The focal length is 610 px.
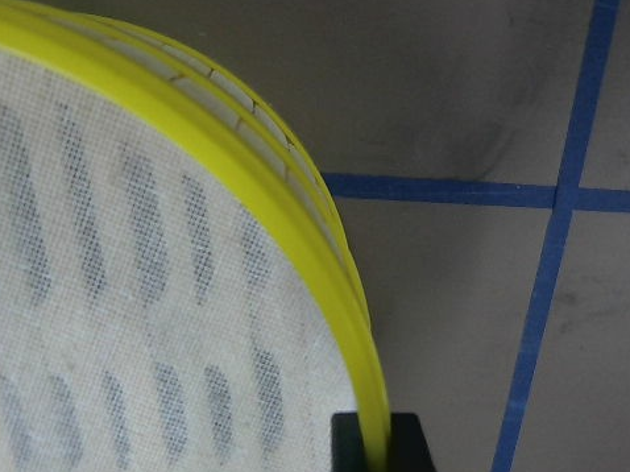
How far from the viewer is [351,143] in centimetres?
23.8

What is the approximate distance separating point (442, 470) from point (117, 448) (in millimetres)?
180

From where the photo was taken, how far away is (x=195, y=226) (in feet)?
0.50

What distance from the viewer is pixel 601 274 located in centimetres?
26.8

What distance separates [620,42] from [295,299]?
0.562 ft

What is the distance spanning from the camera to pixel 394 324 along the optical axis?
26.9 cm

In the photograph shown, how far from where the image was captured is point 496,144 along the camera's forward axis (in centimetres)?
24.3

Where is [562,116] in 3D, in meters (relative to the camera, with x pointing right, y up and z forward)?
(0.099, 0.048, 0.240)

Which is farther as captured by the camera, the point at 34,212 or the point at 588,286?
the point at 588,286

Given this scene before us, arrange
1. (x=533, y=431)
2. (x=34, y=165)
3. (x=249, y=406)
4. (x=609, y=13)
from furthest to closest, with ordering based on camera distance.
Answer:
(x=533, y=431)
(x=609, y=13)
(x=249, y=406)
(x=34, y=165)

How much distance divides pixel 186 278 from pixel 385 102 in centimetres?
11.5

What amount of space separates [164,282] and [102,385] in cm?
3.7

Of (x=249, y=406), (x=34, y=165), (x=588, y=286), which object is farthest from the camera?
(x=588, y=286)

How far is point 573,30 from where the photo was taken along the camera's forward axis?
22.9 cm

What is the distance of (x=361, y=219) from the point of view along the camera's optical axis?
0.821ft

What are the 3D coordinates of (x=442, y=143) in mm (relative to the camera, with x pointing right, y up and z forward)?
(51, 37, 241)

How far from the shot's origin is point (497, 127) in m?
0.24

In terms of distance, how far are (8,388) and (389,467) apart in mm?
106

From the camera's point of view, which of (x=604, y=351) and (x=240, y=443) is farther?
(x=604, y=351)

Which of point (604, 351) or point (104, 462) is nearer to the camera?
point (104, 462)

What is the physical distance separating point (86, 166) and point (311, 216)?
0.06 metres

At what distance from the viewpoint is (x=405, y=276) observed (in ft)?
0.86

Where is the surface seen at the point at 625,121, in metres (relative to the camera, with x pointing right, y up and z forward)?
(0.126, 0.046, 0.243)
